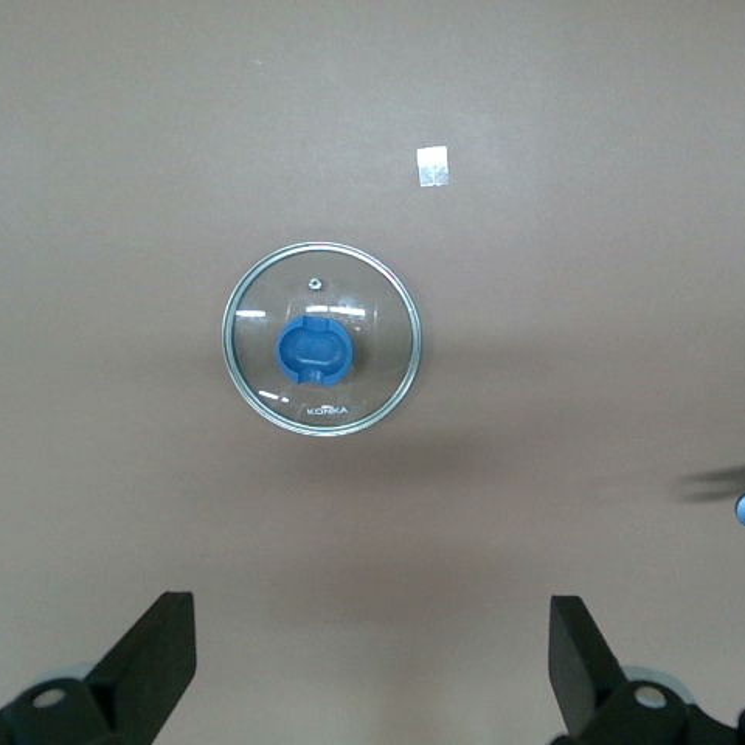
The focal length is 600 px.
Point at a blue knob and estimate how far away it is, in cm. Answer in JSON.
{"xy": [312, 345], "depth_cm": 47.3}
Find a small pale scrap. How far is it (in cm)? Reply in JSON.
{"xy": [433, 162], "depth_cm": 49.8}
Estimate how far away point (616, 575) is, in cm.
59.1
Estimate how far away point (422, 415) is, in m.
0.548
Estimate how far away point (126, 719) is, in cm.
11.5
